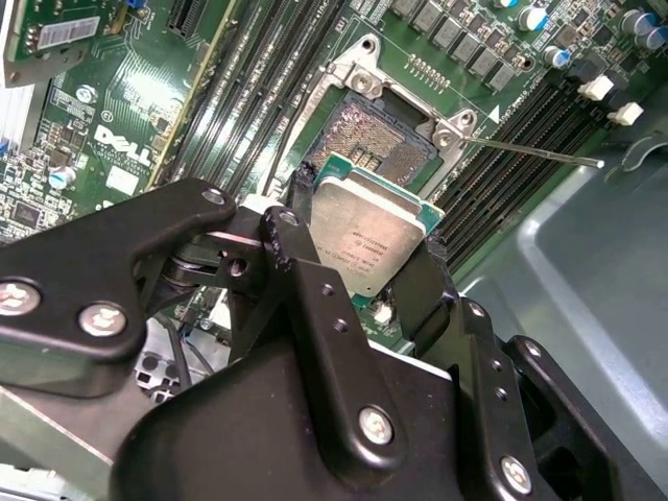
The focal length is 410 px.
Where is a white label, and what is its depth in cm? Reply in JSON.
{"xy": [123, 182], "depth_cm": 20.3}
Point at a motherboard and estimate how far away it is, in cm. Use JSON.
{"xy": [228, 93], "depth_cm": 17.9}
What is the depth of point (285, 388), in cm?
7.0
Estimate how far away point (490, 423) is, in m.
0.078
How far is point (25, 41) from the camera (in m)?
0.109
